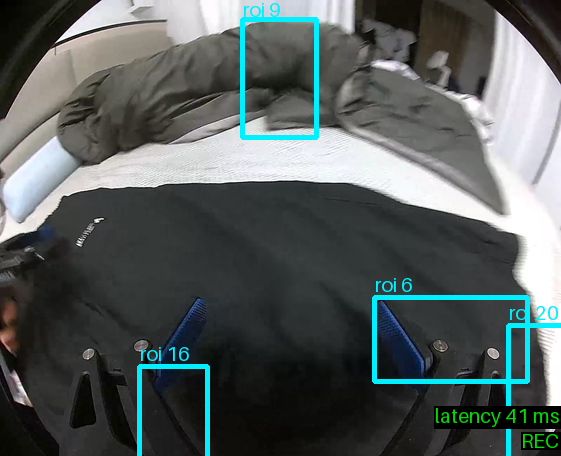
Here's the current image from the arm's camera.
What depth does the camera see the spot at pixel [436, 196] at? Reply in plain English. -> Looks like 27.3 cm.
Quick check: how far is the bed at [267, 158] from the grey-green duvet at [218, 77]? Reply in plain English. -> Straight line: 30.2 cm.
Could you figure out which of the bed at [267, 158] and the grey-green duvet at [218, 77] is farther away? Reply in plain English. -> My answer is the grey-green duvet.
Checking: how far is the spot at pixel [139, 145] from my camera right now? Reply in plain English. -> Its depth is about 43.0 cm.
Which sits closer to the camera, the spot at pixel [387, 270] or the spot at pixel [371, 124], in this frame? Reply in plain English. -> Closer: the spot at pixel [387, 270]
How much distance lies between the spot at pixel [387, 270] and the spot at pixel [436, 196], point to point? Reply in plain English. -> About 21.3 cm, straight-line.
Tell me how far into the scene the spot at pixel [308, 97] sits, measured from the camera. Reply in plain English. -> Approximately 42.2 cm.
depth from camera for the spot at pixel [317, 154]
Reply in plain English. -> 34.8 cm.
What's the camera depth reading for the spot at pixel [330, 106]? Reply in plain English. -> Somewhere near 41.9 cm.
